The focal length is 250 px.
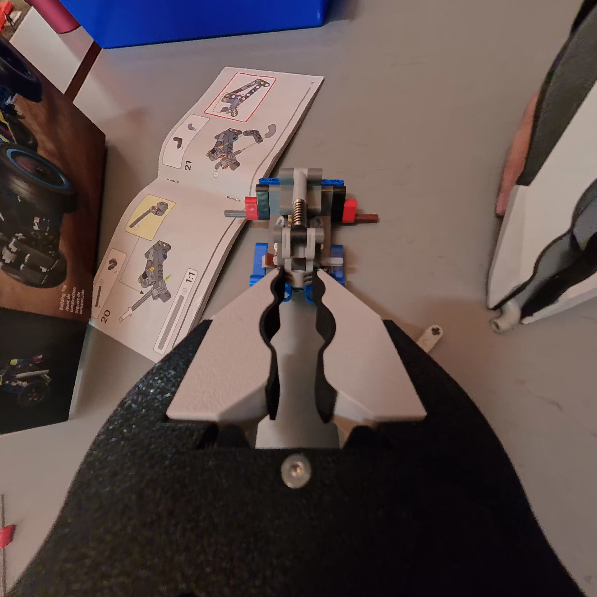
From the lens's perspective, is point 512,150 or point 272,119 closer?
point 512,150

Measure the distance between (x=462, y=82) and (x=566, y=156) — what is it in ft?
0.461

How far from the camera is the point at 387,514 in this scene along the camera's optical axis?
44 millimetres

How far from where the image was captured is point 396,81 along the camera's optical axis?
0.202 meters

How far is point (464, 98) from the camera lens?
0.186 metres

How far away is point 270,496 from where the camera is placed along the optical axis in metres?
0.046

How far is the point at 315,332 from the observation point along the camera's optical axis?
0.161 metres

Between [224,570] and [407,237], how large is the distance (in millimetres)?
174

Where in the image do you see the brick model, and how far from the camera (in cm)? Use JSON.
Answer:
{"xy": [298, 232], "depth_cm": 12.0}

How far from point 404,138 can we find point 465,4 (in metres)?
0.143

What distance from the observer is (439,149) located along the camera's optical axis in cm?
17.9

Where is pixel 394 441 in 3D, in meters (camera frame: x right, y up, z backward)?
(0.023, -0.034, -0.059)

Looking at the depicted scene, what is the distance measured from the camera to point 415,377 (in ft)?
0.243

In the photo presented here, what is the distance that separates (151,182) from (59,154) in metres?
0.063

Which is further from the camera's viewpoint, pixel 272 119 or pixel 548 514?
pixel 272 119

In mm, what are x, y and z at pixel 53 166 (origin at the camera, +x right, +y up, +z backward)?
(-183, 99, -187)

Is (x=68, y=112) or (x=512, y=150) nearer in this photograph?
(x=512, y=150)

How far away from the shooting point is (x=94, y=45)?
0.989 feet
